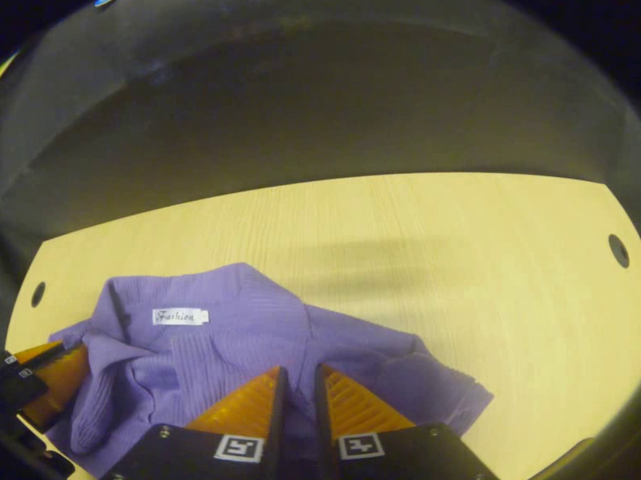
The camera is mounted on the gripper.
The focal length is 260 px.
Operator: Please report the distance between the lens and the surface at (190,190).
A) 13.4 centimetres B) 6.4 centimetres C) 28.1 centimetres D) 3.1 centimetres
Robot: C)
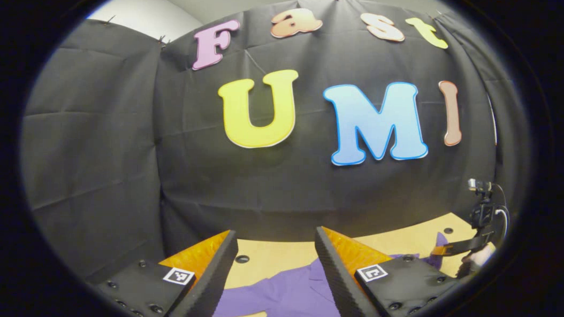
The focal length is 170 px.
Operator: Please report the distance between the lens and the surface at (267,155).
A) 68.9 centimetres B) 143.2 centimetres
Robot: A)
